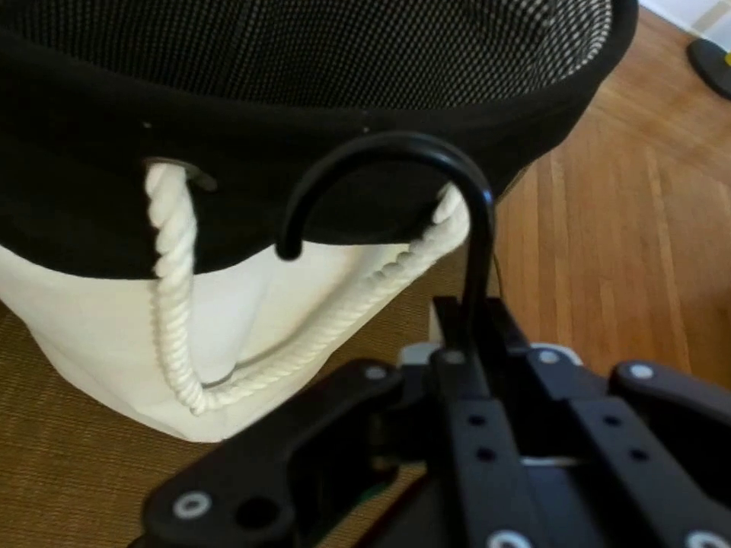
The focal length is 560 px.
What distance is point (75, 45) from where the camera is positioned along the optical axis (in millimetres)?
468

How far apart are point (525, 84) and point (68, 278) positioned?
0.311 meters

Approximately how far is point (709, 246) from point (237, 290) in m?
1.765

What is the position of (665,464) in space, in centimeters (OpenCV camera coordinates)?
(4.6, 2.9, 8.6)

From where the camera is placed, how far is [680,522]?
0.237 feet

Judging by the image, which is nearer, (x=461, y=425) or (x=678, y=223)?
(x=461, y=425)

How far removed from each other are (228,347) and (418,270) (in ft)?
0.528

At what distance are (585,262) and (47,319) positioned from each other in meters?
1.357

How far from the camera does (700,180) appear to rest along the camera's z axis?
1.826 m

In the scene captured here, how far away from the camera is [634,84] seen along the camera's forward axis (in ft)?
6.365

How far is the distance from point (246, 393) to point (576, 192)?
136.2cm

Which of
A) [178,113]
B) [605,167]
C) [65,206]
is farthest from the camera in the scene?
[605,167]

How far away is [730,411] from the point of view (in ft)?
0.350

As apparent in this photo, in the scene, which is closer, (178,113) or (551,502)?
(551,502)

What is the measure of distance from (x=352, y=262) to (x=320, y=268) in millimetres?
19

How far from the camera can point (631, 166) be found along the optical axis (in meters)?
1.715

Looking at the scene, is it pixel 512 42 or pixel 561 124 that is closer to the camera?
pixel 561 124

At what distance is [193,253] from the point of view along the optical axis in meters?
0.233

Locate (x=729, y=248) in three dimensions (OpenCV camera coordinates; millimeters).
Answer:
(1116, -78, 1717)

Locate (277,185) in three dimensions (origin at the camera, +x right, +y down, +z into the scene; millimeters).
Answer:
(-33, -33, 210)

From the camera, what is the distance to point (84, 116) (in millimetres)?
173

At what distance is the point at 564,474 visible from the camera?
9.3cm

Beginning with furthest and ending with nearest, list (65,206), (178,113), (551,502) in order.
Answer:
(65,206) > (178,113) > (551,502)
